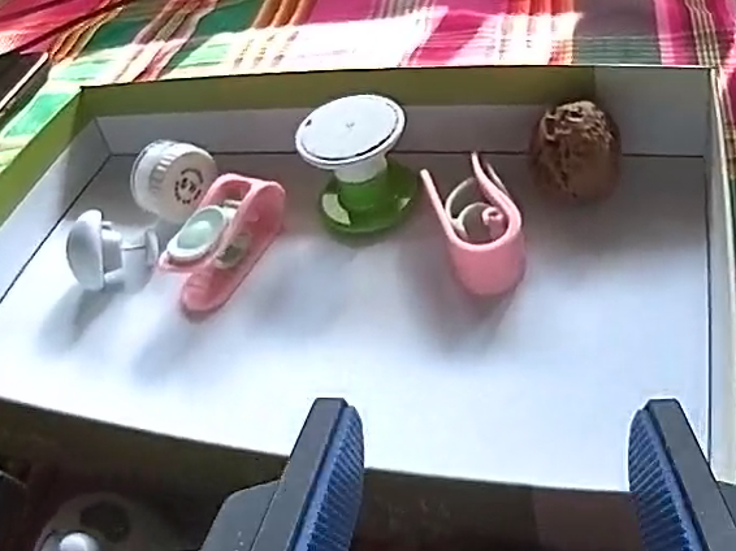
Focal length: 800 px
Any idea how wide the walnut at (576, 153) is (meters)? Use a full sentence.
Side to side, the width of the walnut at (576, 153) is about 0.027 meters.
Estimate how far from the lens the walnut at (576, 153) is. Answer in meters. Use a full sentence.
In camera coordinates, the walnut at (576, 153) has a depth of 0.231 meters.
